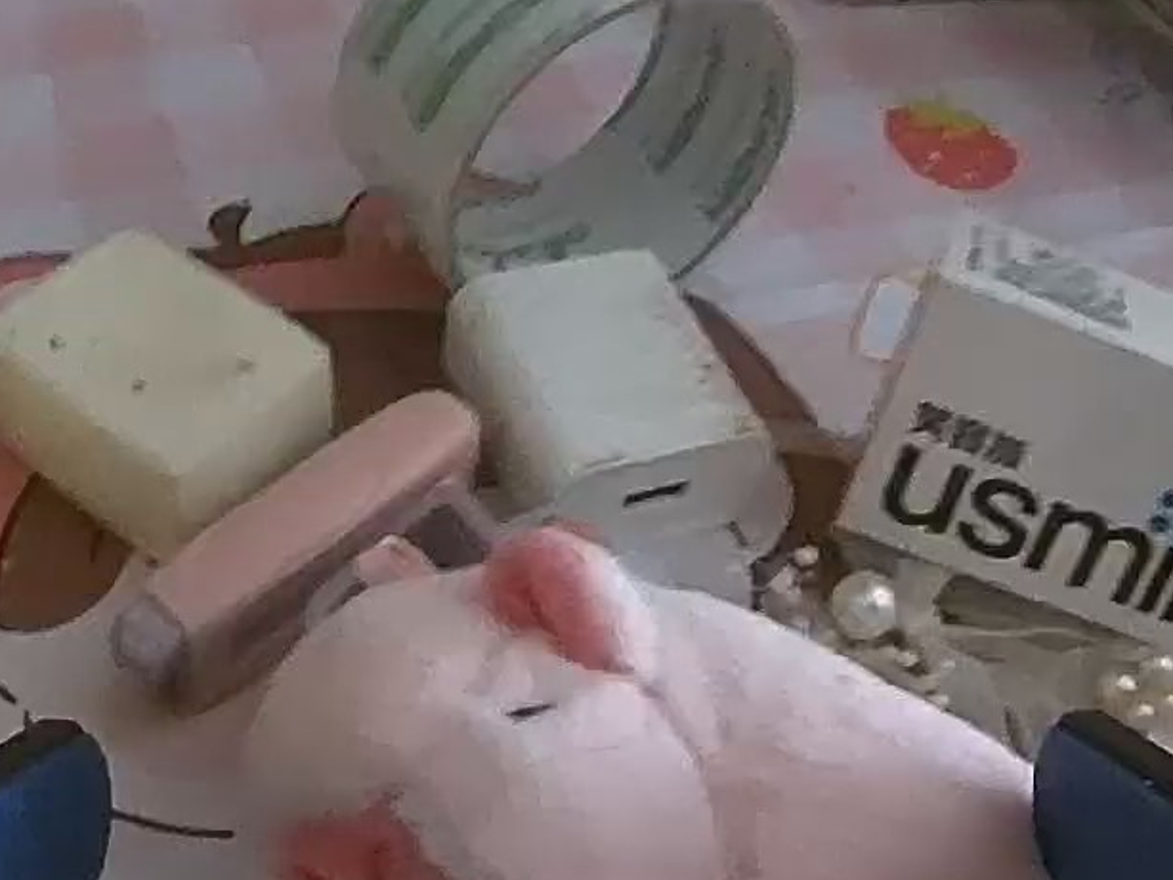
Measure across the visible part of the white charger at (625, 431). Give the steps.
Actual span ≈ 4.7 cm
Edges: (497, 486), (738, 384)
Span in pixels = sqrt((738 - 497)^2 + (486 - 384)^2) = 262 px
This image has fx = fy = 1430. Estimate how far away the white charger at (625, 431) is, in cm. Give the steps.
Distance = focal length * actual span / span in pixels = 1430 * 4.7 / 262 = 25.7 cm
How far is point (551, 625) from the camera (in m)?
0.14
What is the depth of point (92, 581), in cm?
23.5
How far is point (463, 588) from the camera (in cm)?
14.8
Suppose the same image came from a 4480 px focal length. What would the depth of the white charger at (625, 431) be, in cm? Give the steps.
Distance = focal length * actual span / span in pixels = 4480 * 4.7 / 262 = 80.4 cm
